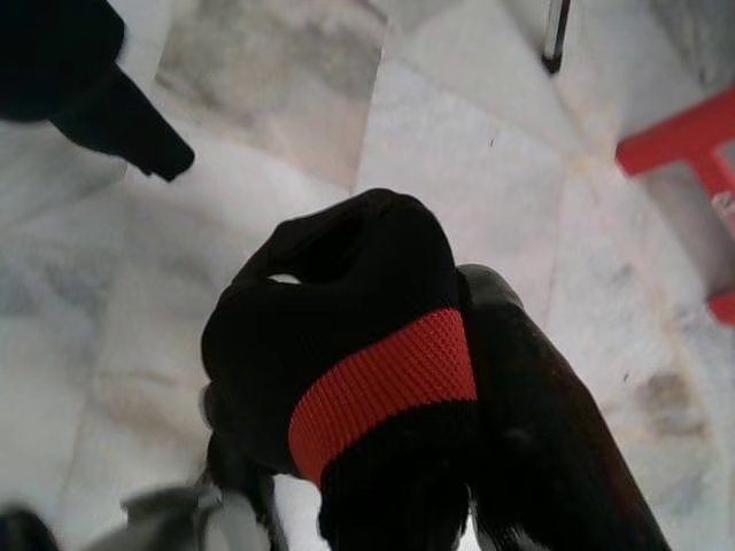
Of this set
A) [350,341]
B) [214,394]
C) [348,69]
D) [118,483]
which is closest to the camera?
[350,341]

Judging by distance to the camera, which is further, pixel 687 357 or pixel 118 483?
pixel 687 357

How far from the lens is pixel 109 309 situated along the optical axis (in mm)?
577

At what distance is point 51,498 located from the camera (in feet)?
1.77

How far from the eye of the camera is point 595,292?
2.295ft

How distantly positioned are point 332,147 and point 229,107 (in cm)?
15.1

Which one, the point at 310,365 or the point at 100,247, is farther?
the point at 100,247

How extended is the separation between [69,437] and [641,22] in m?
1.08

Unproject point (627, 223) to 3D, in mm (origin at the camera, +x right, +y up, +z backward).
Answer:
(406, 67, -727)

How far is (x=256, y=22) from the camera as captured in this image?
0.66 metres

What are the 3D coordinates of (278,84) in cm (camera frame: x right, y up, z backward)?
(-13.0, 25.7, -65.2)

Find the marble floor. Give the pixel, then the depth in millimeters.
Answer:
(459, 138), 690 millimeters

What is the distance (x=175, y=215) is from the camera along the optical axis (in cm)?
60.2

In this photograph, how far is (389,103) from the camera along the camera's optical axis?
677mm

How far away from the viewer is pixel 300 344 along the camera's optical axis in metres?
0.06

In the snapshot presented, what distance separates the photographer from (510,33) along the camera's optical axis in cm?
73.4

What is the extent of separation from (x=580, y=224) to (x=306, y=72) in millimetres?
470

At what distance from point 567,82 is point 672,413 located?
54.3cm
